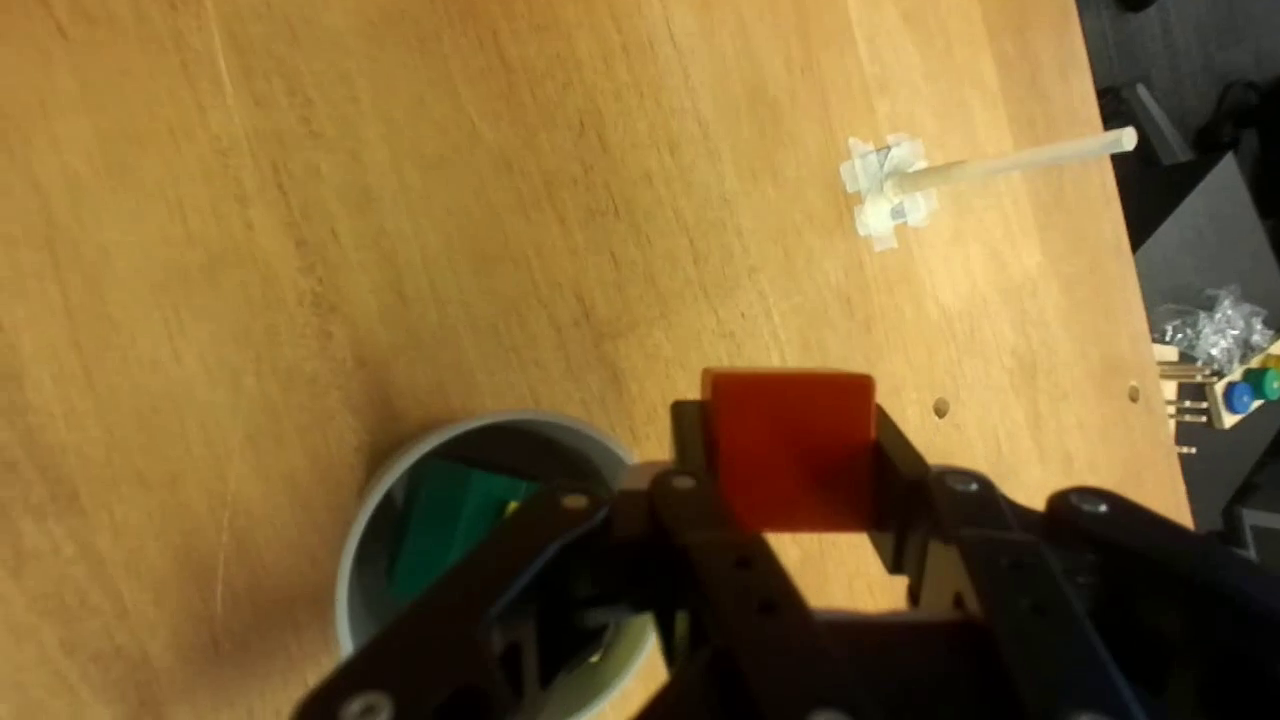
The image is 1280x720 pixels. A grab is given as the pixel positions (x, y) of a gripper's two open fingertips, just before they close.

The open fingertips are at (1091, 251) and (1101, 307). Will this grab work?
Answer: No

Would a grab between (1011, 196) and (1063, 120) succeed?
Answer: Yes

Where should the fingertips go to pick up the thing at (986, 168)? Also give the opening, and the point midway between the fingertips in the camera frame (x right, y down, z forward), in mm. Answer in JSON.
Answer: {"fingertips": [[994, 189], [1079, 126]], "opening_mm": 51, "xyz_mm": [136, -71, 252]}

